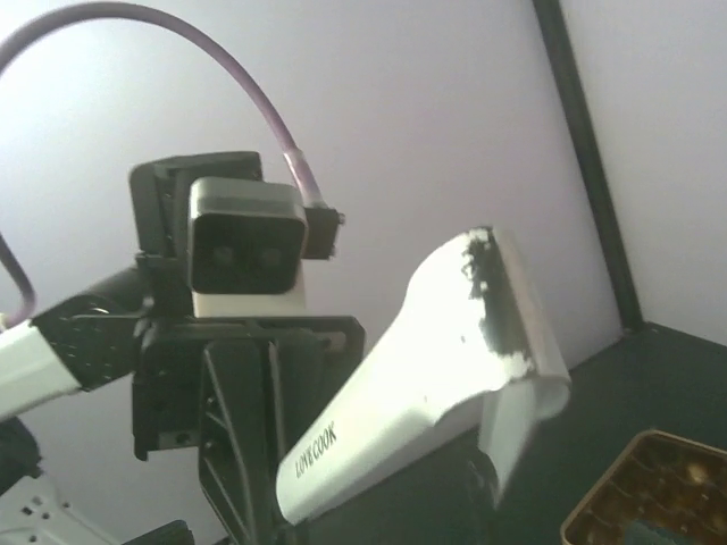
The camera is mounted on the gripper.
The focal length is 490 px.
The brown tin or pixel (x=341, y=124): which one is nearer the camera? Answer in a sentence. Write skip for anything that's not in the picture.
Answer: It looks like the brown tin is nearer.
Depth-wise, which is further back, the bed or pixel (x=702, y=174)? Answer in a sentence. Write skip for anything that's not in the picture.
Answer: skip
